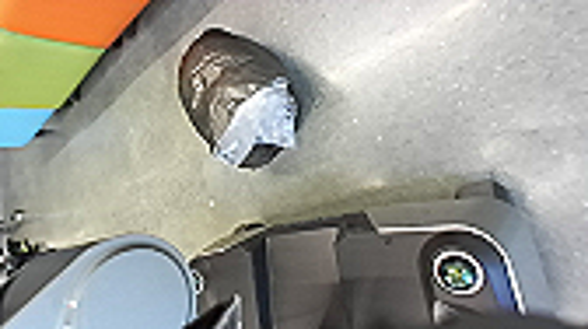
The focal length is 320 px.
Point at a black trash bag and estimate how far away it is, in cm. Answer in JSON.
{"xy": [236, 92], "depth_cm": 67.7}
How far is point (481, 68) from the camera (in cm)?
59.8
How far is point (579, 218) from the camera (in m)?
0.52
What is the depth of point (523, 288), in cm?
35.7
